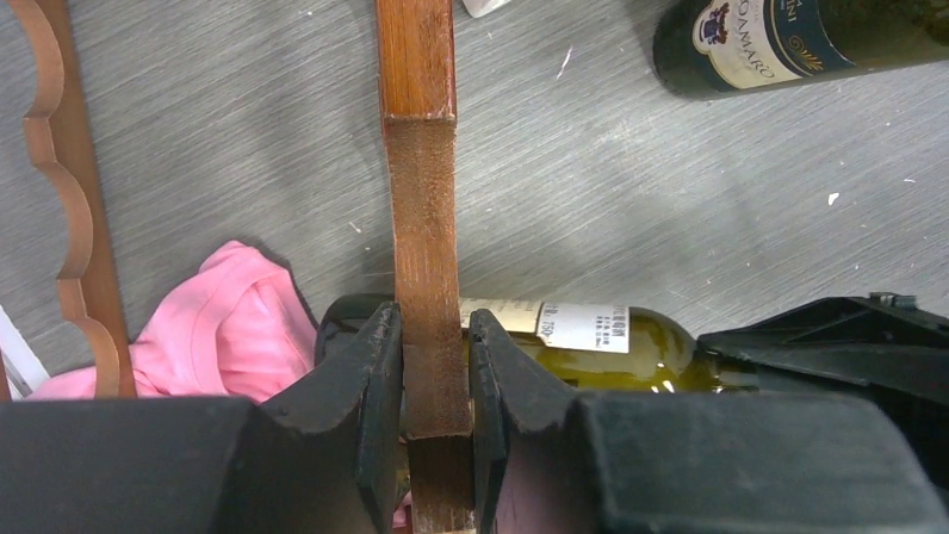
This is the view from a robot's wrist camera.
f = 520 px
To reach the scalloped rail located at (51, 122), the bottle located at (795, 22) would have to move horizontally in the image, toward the left.
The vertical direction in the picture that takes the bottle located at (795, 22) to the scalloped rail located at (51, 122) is down.
